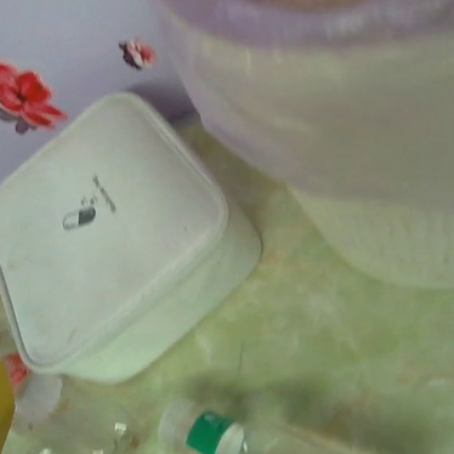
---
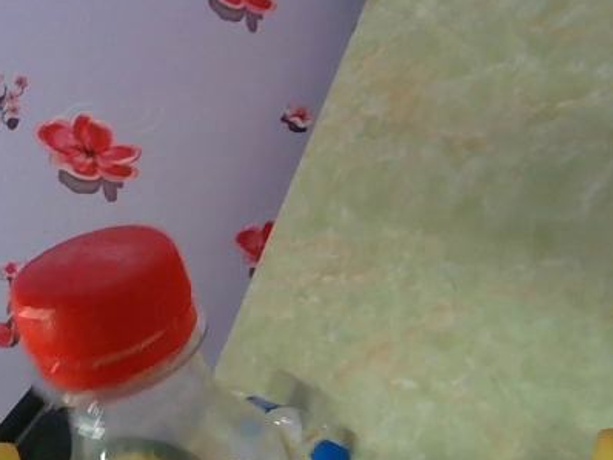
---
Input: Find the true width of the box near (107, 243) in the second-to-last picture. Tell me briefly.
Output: About 23 centimetres, judging by the image.
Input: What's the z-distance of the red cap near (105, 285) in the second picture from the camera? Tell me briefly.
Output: Looks like 9 centimetres.
